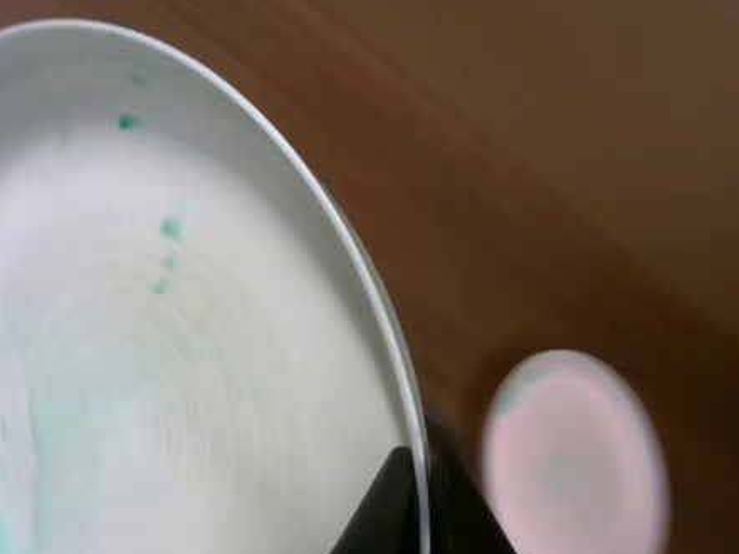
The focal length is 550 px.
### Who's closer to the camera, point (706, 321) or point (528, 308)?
point (528, 308)

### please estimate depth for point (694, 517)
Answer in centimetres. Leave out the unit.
48.5

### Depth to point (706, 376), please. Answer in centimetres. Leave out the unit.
56.7

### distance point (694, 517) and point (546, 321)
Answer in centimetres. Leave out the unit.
24.4

